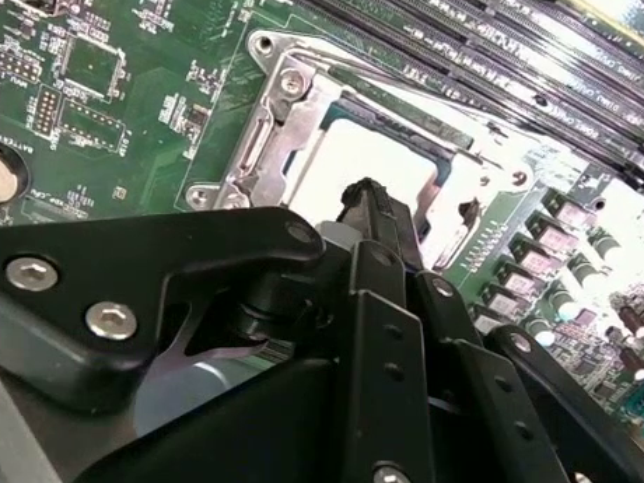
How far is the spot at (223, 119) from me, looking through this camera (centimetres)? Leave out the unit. 18.3
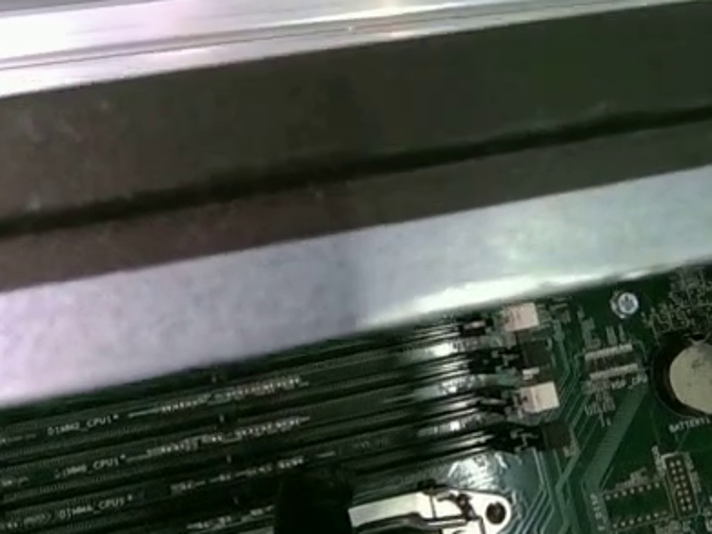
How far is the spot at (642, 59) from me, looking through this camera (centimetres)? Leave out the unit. 5.1
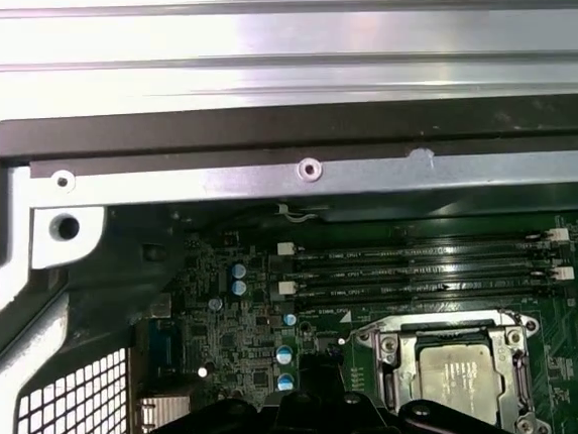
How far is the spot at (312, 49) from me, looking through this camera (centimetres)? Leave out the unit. 26.7
